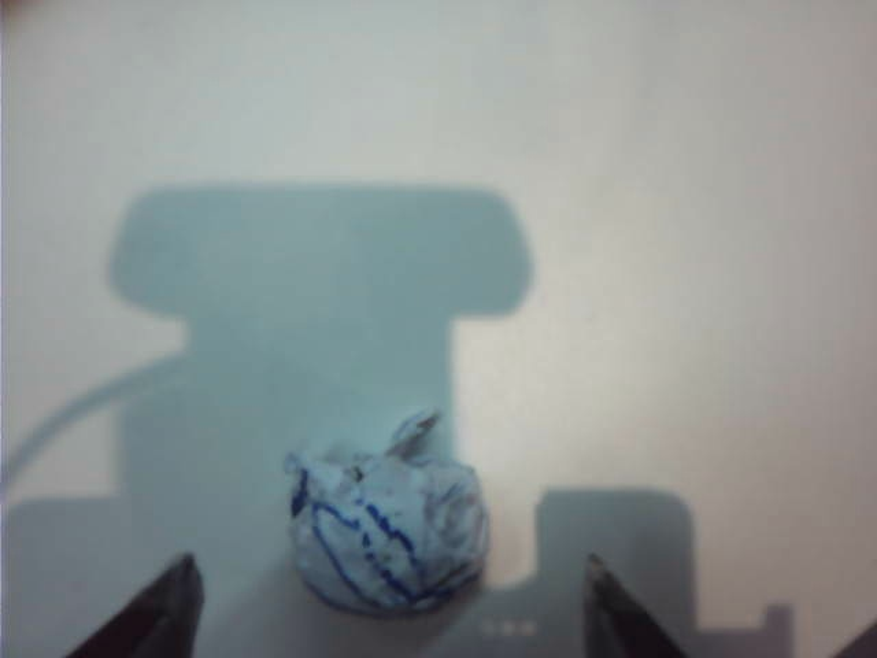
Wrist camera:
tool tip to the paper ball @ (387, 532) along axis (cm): 1
